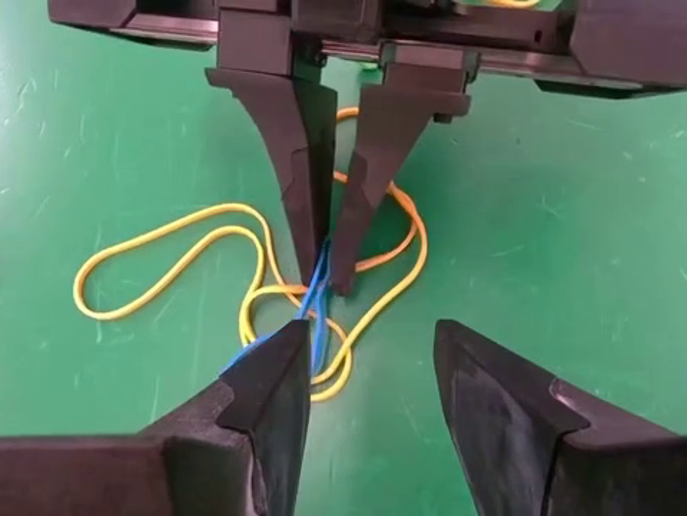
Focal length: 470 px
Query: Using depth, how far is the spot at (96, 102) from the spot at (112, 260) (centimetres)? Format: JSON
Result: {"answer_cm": 9.3}
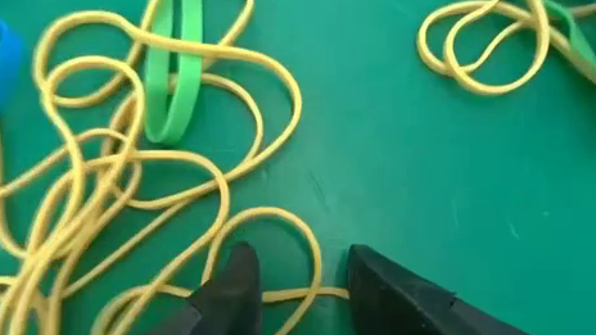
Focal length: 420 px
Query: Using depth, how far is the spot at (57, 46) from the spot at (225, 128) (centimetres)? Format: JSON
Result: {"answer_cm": 6.1}
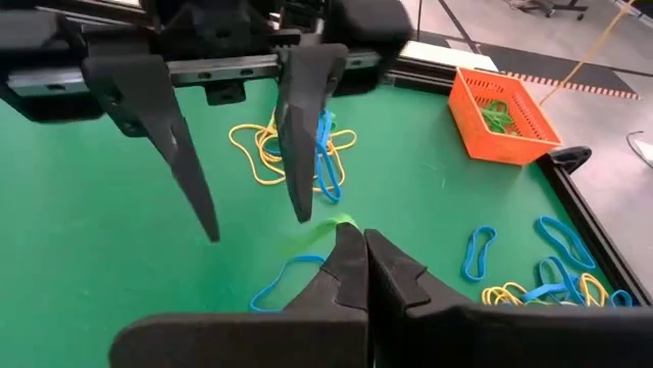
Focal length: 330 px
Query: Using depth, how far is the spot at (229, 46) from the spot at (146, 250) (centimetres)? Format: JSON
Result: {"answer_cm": 20.0}
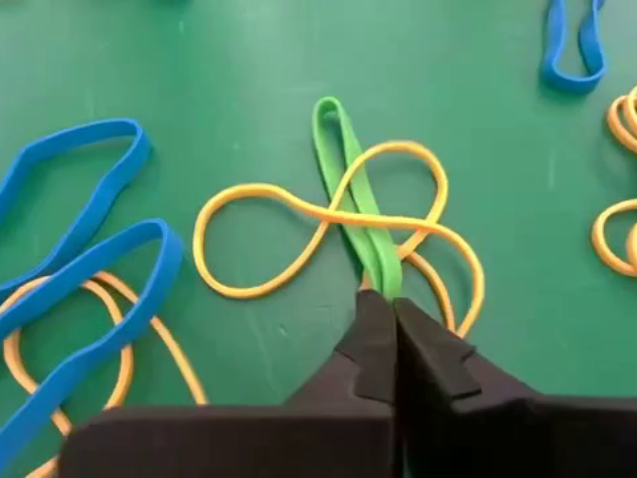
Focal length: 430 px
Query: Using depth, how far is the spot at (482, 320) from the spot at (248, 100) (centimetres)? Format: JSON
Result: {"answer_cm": 10.5}
